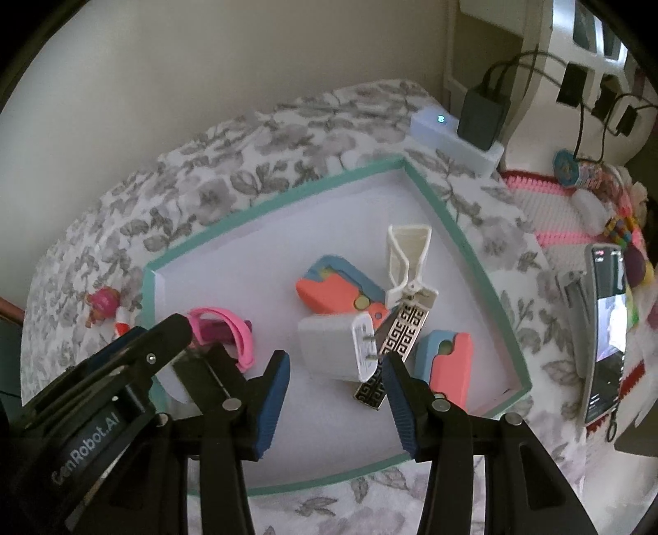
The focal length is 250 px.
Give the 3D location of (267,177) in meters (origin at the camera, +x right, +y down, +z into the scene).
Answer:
(-0.074, -0.126, 0.258)

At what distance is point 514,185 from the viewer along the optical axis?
0.748ft

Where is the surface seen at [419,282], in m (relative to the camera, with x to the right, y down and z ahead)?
(0.054, -0.005, 0.153)

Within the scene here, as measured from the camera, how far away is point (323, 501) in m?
0.148

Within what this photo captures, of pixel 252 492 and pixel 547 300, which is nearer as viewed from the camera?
pixel 252 492

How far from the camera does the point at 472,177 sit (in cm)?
22.9

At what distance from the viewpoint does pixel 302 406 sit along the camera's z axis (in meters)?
0.175

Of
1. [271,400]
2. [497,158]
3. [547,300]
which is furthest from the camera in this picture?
[497,158]

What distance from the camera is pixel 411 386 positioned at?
3.32 inches

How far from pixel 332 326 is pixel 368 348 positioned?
26 mm

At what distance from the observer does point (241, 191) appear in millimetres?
261

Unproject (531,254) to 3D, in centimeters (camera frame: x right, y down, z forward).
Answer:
(19.2, -3.5, 19.0)

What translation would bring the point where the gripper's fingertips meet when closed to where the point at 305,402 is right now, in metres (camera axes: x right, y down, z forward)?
(-0.022, 0.047, 0.047)

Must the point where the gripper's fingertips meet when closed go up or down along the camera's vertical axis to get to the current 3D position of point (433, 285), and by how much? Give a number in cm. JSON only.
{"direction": "up", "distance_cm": 4.1}

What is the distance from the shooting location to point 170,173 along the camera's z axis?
31.1 cm

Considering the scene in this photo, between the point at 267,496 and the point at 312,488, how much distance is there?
0.202ft

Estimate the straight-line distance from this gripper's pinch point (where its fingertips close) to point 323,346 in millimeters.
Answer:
23

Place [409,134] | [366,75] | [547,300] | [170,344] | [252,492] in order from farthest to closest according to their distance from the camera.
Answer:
[366,75] → [409,134] → [547,300] → [252,492] → [170,344]

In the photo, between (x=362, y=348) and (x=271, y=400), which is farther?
(x=362, y=348)

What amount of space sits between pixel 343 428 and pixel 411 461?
0.060 meters

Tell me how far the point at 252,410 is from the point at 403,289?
11.8 centimetres

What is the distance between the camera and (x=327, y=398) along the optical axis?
0.575 ft

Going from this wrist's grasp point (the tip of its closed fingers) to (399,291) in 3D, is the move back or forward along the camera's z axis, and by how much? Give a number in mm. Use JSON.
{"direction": "forward", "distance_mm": 27}

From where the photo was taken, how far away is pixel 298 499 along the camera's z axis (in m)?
0.150

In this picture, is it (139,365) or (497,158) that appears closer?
(139,365)

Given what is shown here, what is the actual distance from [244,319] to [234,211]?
0.126m

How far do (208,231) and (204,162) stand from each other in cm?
17.2
